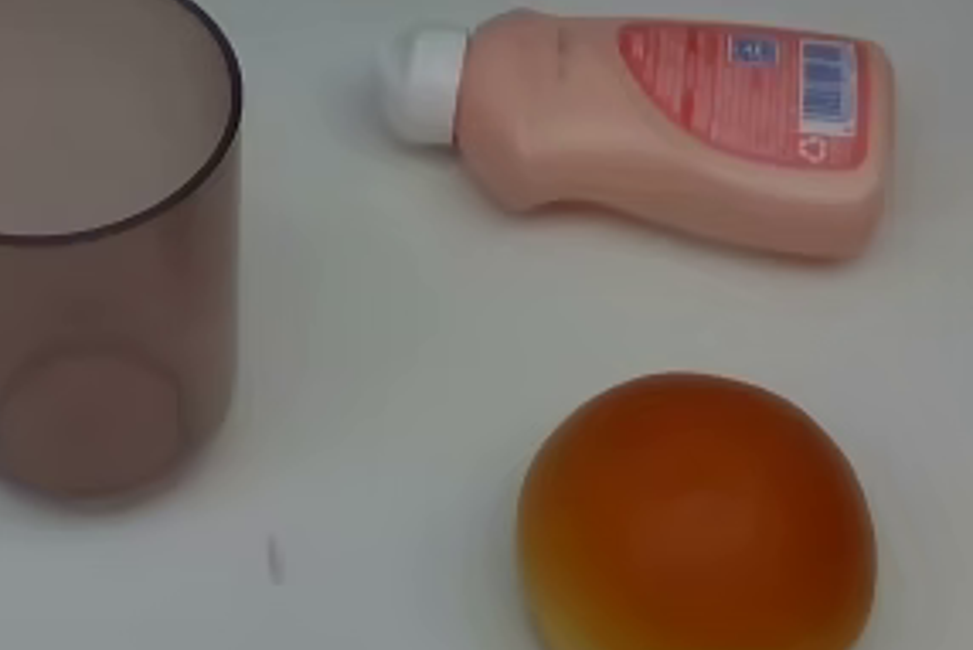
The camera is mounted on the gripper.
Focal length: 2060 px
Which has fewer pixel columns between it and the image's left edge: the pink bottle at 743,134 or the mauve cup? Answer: the mauve cup
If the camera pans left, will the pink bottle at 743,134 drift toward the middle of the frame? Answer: no
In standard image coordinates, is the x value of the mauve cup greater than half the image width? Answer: no
